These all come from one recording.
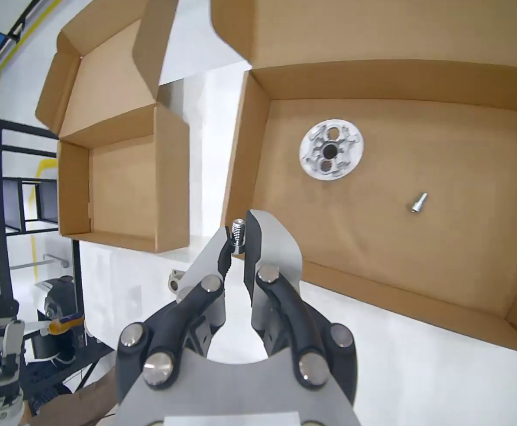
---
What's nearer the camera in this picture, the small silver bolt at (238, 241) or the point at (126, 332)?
The point at (126, 332)
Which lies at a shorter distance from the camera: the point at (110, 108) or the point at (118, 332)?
The point at (110, 108)
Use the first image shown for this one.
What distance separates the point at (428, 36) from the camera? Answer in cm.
16.2cm
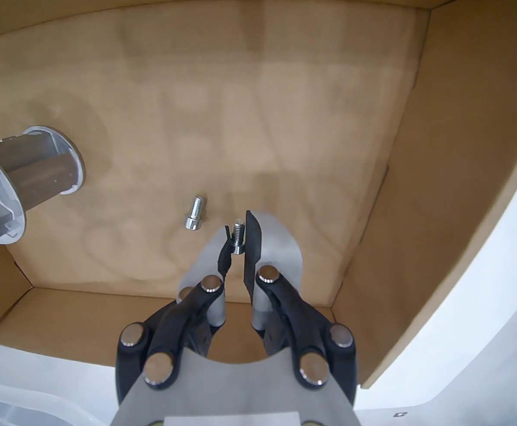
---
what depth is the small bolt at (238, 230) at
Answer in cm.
12.1cm
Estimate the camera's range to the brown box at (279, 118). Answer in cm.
12.1cm
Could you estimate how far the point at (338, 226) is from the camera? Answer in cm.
15.7cm
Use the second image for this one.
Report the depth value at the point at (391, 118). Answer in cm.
12.0cm
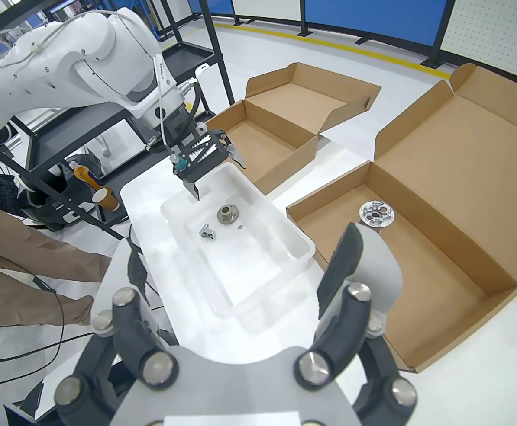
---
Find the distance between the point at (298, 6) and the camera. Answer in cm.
204.7cm
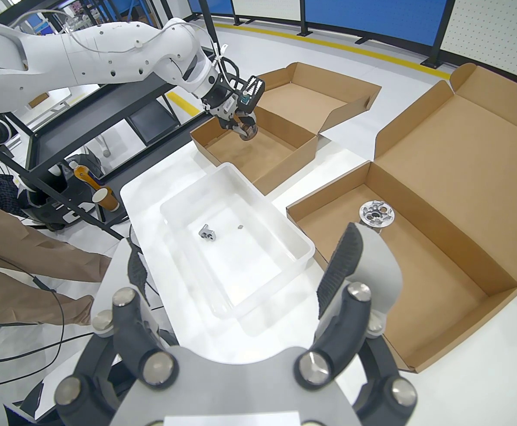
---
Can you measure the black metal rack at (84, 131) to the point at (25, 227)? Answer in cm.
44.2cm
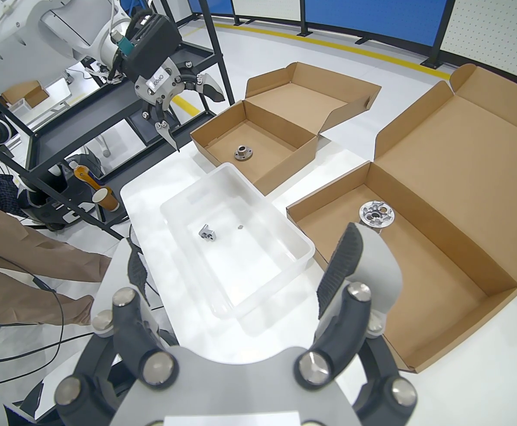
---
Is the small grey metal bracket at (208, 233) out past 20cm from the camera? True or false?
True
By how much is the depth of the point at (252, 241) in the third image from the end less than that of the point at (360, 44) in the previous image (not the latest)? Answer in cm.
142.7cm
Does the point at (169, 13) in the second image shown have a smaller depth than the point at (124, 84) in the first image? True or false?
True
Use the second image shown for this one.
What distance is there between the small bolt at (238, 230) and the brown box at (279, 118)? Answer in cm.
7.0cm
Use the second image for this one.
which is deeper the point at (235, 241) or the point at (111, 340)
The point at (111, 340)
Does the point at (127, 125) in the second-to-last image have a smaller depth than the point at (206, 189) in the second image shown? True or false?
False
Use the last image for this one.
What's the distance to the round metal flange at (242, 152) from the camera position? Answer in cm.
60.7cm
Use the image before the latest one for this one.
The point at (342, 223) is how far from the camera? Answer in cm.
44.8cm
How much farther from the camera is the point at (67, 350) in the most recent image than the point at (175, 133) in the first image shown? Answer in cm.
69.3cm
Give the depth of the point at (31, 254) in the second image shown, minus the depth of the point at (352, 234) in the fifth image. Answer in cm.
7.8cm
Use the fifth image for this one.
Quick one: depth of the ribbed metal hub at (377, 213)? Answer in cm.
39.3cm
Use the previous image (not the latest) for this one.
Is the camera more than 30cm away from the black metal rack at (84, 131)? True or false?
True
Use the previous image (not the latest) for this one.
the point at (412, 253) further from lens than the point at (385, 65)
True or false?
False
